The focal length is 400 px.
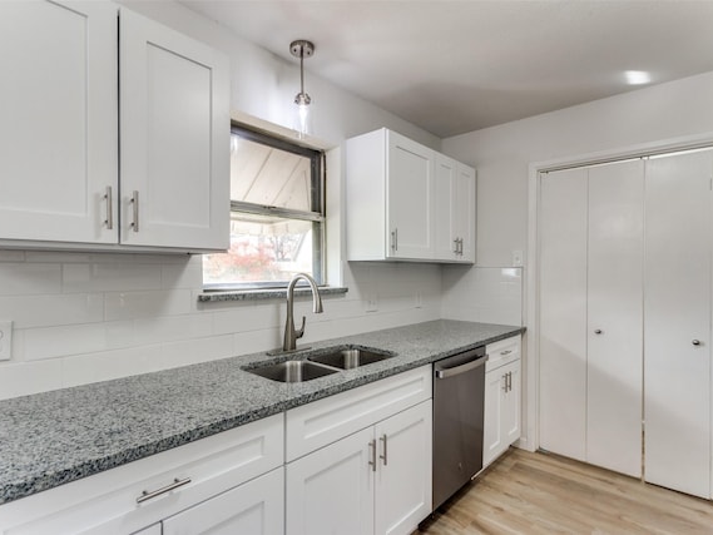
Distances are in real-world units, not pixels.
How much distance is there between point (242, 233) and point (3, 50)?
44.6 inches

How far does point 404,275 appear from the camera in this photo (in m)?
2.87

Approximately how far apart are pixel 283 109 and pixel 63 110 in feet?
3.72

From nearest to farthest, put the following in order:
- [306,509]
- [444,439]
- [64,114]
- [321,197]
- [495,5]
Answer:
[64,114] → [306,509] → [495,5] → [444,439] → [321,197]

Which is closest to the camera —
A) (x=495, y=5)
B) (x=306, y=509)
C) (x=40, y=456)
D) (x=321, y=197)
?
(x=40, y=456)

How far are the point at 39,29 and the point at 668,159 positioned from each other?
118 inches

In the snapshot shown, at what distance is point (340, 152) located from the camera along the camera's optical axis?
2.40 meters

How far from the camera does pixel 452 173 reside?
2776mm

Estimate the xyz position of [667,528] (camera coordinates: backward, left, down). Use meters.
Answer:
(-2.02, -1.56, 1.31)

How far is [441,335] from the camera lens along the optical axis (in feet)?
8.14

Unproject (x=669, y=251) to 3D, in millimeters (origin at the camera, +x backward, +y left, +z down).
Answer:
(-2353, -1838, -96)

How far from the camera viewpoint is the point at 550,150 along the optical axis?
9.12 feet

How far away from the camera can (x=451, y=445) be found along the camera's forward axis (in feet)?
6.81

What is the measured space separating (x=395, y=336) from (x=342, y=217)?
80 centimetres

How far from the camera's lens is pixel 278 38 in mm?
1874

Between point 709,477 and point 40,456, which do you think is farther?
point 709,477

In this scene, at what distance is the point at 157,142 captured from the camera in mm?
1295

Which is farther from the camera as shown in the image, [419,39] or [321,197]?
[321,197]

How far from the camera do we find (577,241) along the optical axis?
8.82 ft

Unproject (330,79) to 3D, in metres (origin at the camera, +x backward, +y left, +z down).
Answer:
(-2.31, 0.15, -1.10)

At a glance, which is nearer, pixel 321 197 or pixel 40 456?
pixel 40 456

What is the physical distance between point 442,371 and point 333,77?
174 centimetres

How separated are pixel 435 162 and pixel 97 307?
205cm
